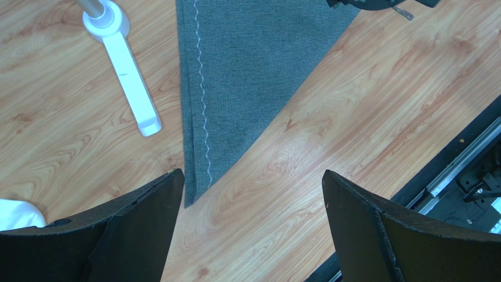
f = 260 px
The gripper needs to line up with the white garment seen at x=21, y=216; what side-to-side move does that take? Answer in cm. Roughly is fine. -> 32cm to the left
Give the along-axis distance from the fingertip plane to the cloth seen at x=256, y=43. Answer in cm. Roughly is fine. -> 31cm
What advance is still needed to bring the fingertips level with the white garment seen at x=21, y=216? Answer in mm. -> 60mm
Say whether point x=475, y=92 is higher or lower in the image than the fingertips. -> higher
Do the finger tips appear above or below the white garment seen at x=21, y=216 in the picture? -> above
